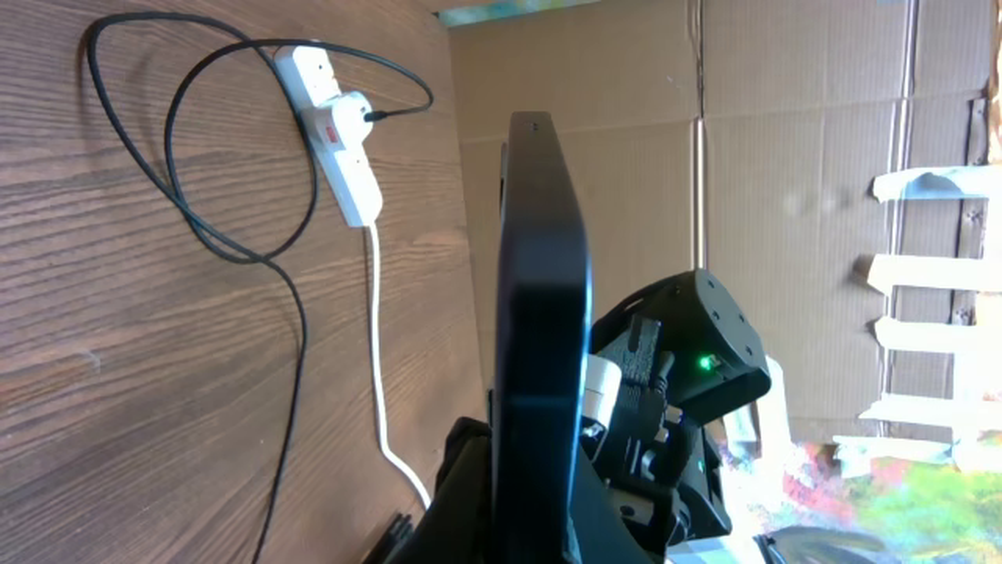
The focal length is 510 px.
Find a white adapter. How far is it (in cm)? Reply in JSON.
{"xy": [332, 110], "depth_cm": 50.6}
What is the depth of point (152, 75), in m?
0.372
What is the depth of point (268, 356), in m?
0.477
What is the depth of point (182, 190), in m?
0.394
